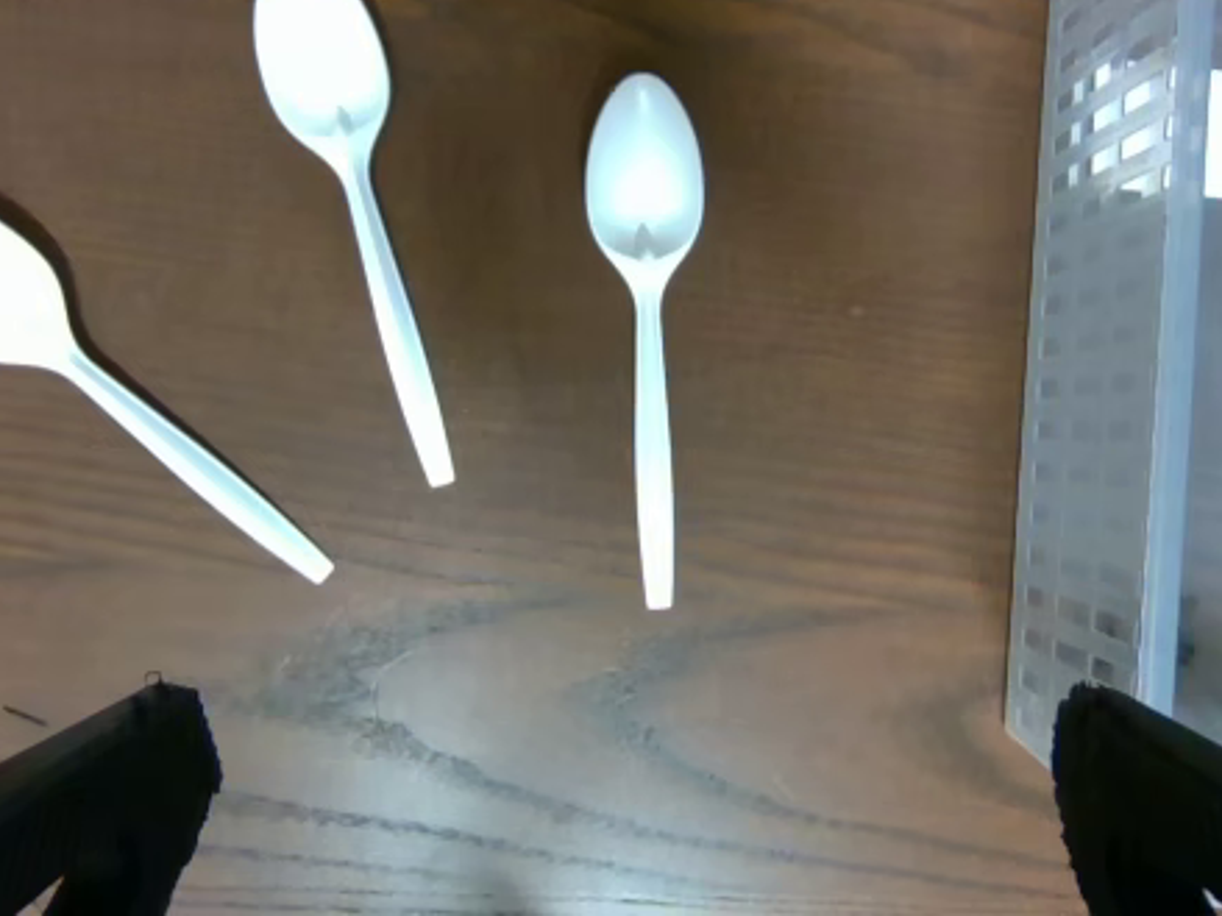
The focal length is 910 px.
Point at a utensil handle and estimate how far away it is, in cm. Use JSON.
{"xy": [215, 483], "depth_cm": 28.1}
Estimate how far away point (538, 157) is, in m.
0.294
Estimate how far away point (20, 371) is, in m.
0.277
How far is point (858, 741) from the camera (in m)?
0.304
